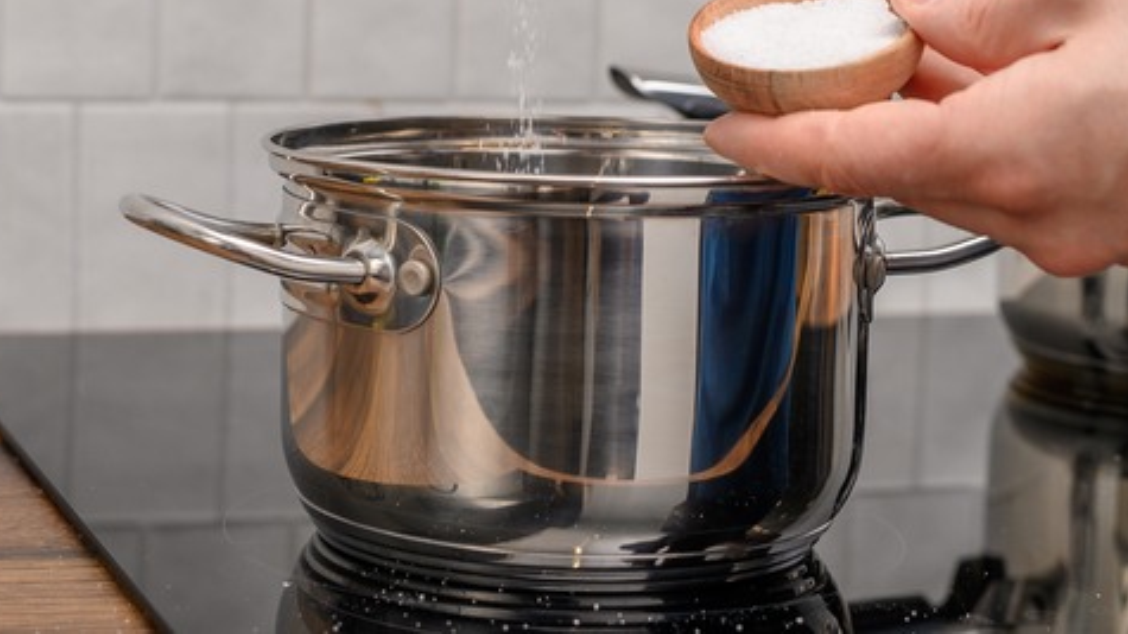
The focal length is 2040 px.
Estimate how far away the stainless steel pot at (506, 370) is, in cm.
68.8
